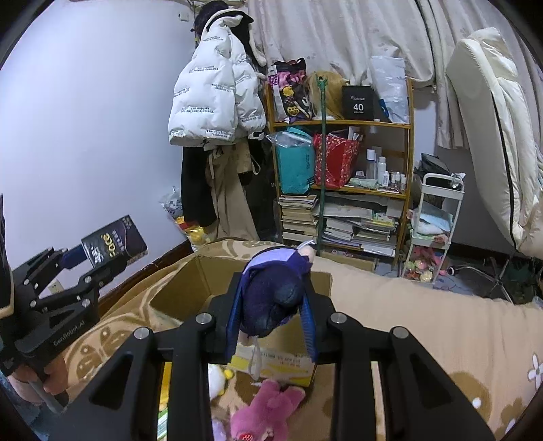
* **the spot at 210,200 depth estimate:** 112.0 centimetres
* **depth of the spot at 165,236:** 124.0 centimetres
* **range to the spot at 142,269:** 112.8 centimetres
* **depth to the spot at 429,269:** 82.0 centimetres
